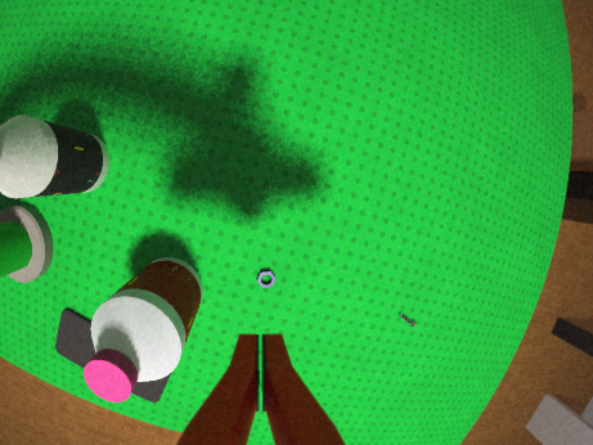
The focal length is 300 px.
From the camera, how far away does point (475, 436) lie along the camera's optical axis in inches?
62.43

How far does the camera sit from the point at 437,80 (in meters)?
0.30

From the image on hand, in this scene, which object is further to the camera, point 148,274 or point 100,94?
point 100,94

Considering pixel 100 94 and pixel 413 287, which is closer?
pixel 100 94

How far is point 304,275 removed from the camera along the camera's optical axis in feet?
1.00

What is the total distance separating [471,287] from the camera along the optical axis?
13.60 inches

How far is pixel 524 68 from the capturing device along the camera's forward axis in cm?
32.7

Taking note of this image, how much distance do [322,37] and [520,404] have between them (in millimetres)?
2735

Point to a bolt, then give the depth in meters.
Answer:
(407, 319), 0.326 meters

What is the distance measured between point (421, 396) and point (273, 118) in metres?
0.41

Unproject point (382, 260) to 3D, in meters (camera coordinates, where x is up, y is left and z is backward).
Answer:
(-0.040, -0.093, -0.318)

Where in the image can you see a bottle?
[143, 328]

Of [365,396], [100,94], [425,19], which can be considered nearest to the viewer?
[100,94]

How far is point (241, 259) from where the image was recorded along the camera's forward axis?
293 mm

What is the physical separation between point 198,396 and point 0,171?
1.020 ft

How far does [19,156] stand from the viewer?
0.13m

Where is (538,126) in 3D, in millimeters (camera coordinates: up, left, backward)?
(140, -366, -340)

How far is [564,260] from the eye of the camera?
4.914ft

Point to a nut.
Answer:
(265, 283)

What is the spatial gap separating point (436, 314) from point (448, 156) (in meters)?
0.19
